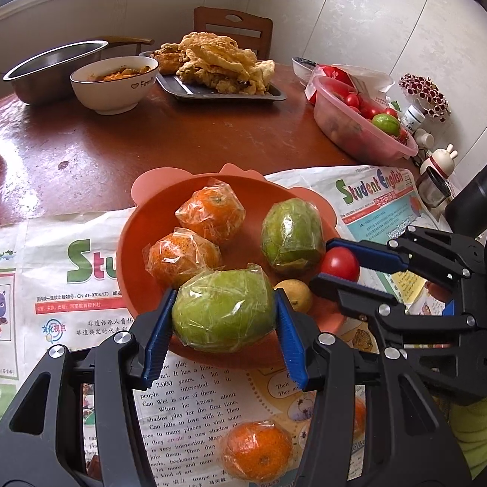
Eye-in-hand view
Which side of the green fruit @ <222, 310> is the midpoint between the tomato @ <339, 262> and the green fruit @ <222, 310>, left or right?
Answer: right
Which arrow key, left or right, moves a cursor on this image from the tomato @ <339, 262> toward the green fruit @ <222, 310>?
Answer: left
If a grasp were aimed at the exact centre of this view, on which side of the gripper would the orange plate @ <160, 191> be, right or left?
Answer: left
